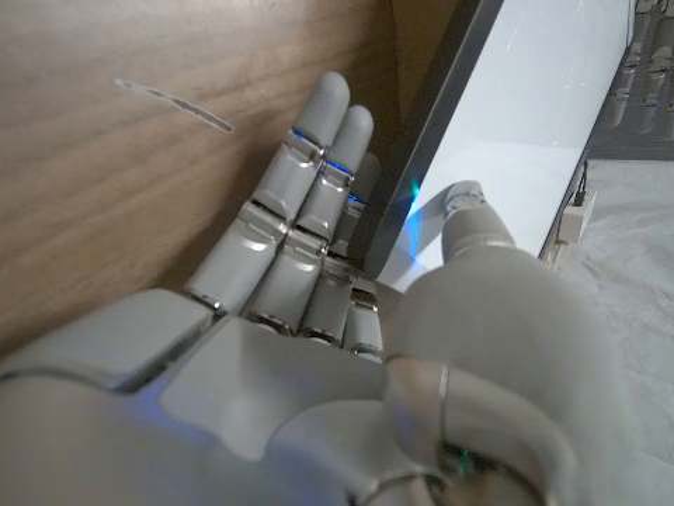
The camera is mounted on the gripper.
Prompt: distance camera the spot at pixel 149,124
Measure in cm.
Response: 11.3 cm.

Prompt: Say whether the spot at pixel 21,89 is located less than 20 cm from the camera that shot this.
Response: Yes.

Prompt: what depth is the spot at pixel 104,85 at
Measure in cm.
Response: 10.3 cm.

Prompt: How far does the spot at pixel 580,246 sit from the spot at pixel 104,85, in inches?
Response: 34.1 in.

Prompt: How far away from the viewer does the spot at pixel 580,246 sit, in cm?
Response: 68.2 cm.

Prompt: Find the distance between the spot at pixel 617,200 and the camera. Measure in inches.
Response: 30.4 in.

